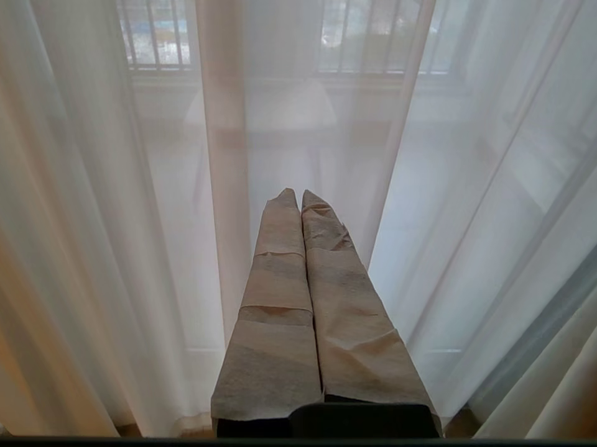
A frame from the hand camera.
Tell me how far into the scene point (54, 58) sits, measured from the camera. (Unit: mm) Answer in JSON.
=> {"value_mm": 469}
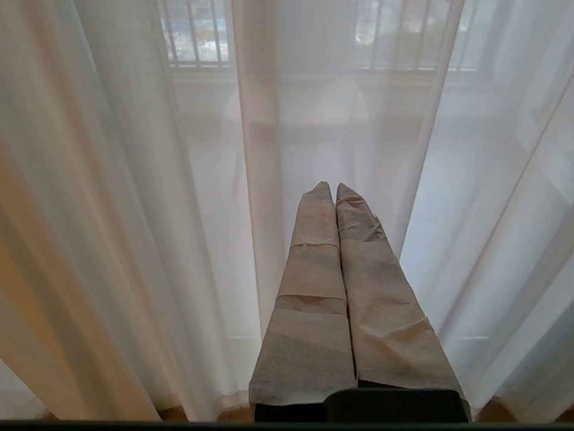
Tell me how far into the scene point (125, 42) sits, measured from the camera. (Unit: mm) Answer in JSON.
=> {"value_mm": 494}
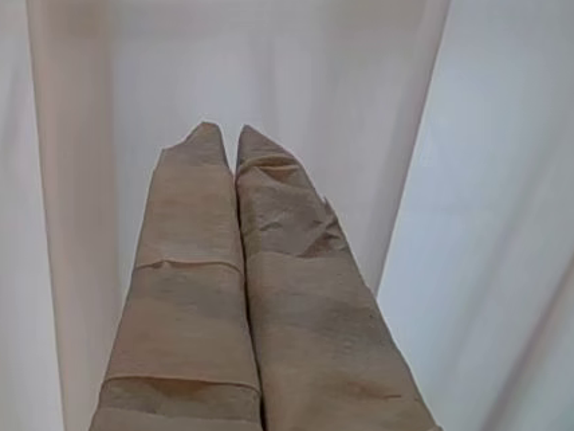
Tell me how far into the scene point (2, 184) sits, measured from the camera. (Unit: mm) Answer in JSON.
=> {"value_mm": 637}
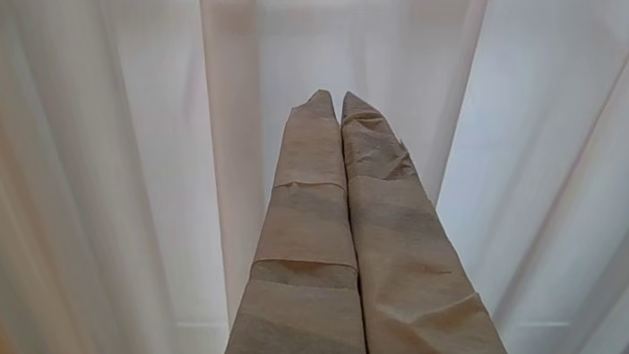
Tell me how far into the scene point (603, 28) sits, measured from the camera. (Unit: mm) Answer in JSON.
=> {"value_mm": 608}
